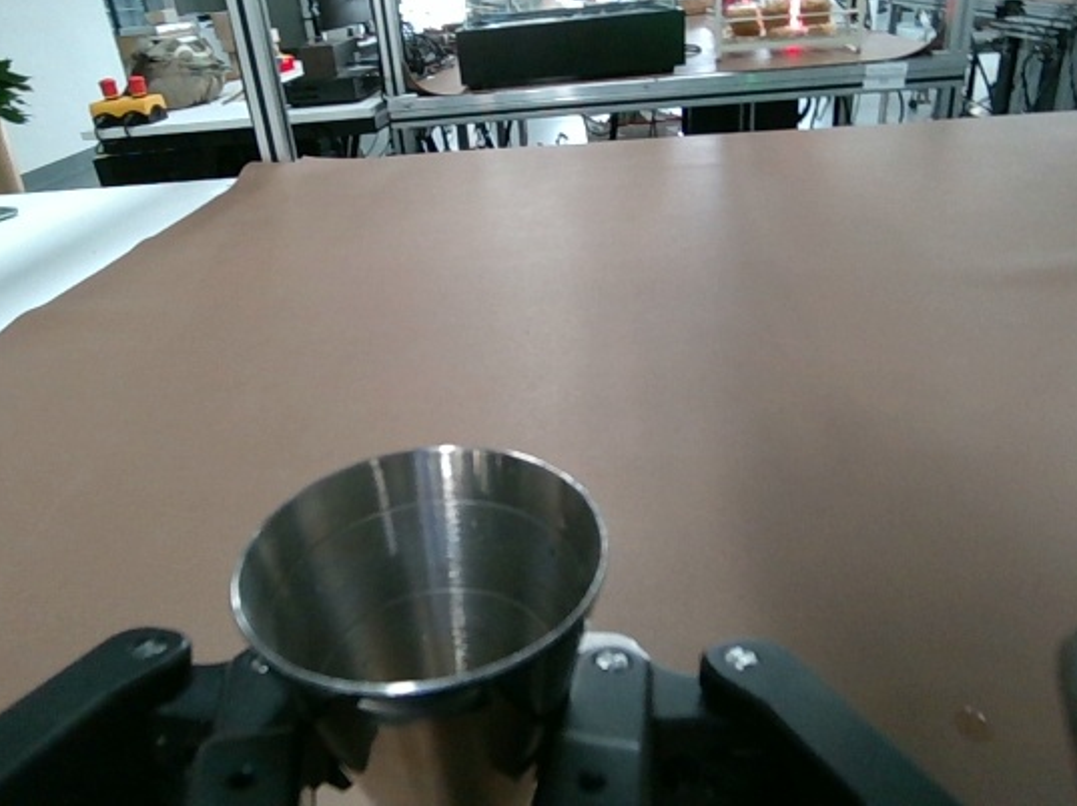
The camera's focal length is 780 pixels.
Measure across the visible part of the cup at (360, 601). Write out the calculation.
Real span ≈ 6.3 cm
Endpoints: (239, 564), (573, 667)
Span in the image = √((573 - 239)² + (667 - 564)²) = 350 px
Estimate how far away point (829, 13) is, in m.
1.733
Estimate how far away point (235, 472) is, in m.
0.422
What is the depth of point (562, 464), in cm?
40.1
